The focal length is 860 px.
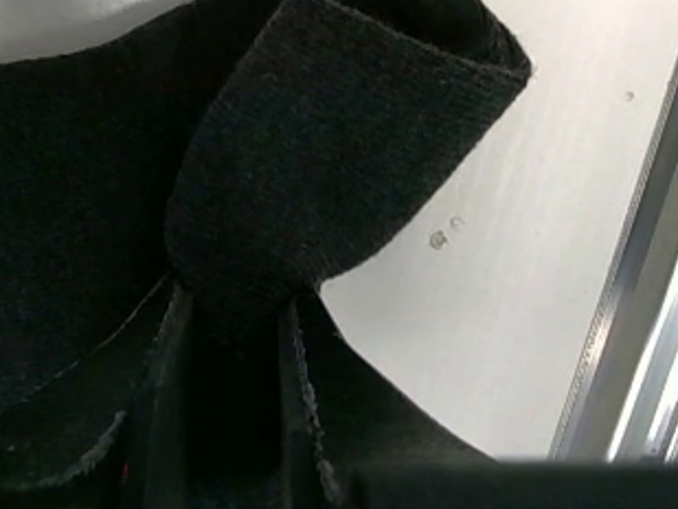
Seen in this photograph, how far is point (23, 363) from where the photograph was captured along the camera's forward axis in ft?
0.487

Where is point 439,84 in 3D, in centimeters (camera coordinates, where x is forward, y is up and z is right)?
(13.1, 2.6, 1.5)

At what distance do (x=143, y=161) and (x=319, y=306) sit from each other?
0.135 feet

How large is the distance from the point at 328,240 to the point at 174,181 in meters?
0.029

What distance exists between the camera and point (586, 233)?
0.195 meters

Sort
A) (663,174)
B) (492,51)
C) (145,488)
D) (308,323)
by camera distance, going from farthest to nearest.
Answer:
(663,174), (492,51), (308,323), (145,488)

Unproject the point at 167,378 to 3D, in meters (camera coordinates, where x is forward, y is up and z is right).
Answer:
(0.098, -0.014, -0.020)

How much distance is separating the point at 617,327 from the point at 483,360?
0.035 m

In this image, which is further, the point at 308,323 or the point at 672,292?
the point at 672,292

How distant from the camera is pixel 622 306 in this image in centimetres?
20.7

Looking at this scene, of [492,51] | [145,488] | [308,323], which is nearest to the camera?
[145,488]

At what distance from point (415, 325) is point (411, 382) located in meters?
0.014

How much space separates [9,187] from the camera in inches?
5.45

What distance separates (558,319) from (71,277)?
0.112m

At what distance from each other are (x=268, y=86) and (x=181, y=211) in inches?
0.97

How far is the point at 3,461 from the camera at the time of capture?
6.9cm

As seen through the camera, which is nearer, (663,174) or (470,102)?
(470,102)

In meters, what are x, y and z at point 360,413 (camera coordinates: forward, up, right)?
(0.087, -0.016, 0.002)

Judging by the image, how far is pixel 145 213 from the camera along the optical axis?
0.145m

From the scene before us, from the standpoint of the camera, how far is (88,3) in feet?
0.461

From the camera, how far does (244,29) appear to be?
0.463 feet

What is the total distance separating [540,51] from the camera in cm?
17.4
